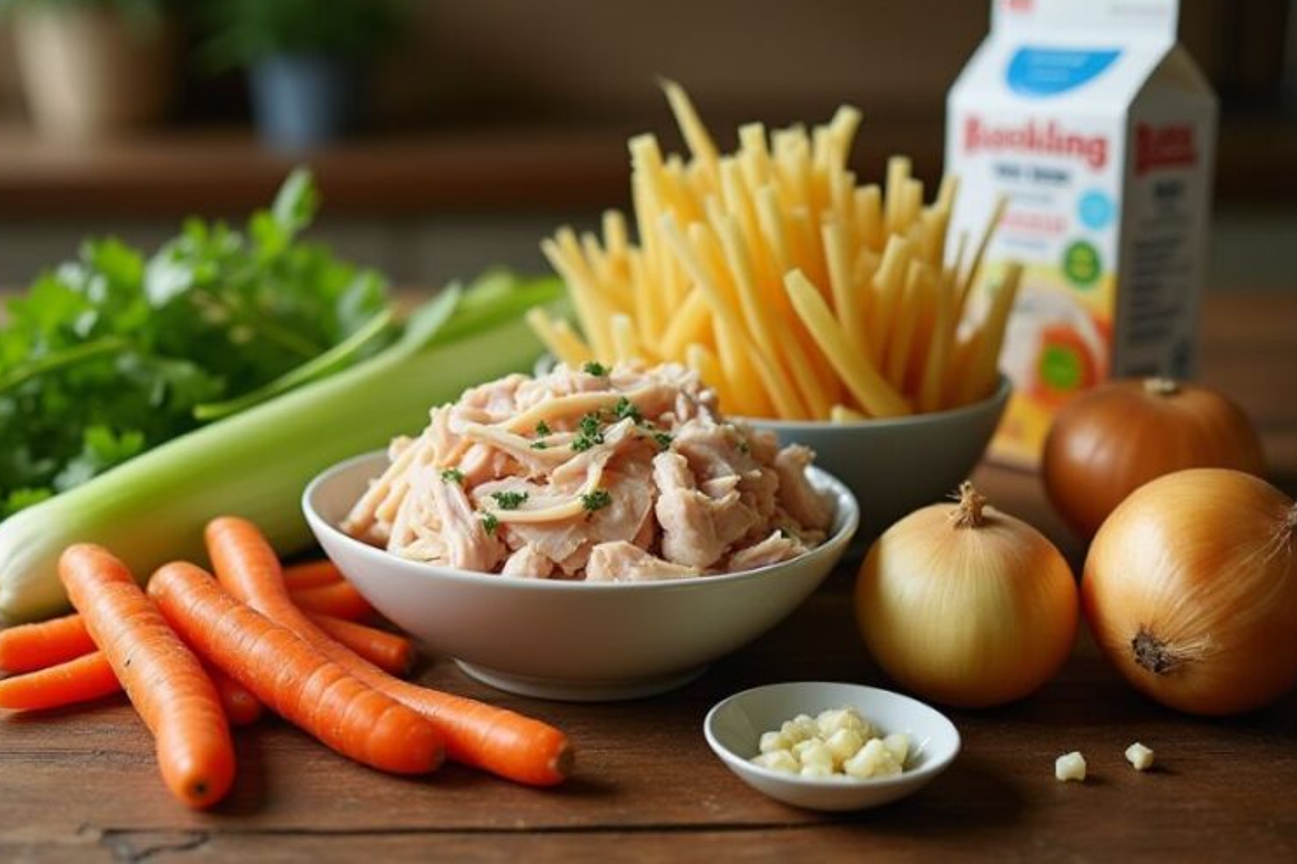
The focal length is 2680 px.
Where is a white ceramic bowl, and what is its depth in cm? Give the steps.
Position in the image: (568, 614)
Opposite edges: (336, 565), (787, 614)
Apparent size = sqrt((787 - 336)^2 + (614 - 565)^2) = 454 px
Physical size ≈ 15.4 cm
Distance from the camera = focal length * physical size / apparent size = 2680 * 15.4 / 454 = 90.9 cm
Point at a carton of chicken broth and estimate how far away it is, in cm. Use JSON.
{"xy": [1084, 184], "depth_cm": 114.3}
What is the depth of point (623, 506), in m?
0.913
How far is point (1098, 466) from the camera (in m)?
1.044
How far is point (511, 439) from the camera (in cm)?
93.1
